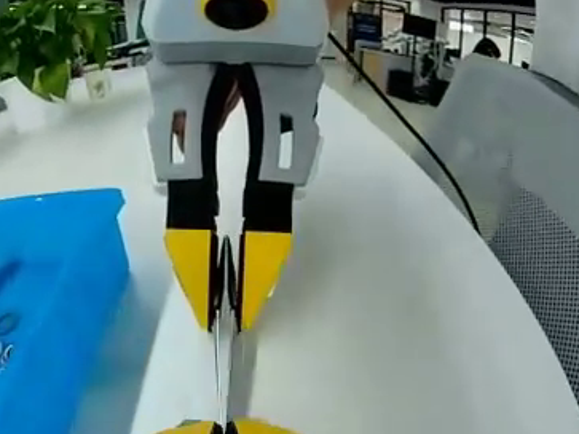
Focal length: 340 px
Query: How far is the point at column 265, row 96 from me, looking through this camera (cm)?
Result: Somewhere near 15.1 cm.
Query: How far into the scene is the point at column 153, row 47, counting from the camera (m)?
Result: About 0.126 m.
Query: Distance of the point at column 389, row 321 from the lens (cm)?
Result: It's roughly 17.0 cm from the lens.
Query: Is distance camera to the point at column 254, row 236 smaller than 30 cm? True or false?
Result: True
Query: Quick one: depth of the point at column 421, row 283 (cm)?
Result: Looks like 19.8 cm.
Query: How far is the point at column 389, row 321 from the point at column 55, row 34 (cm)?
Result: Roughly 61.3 cm.
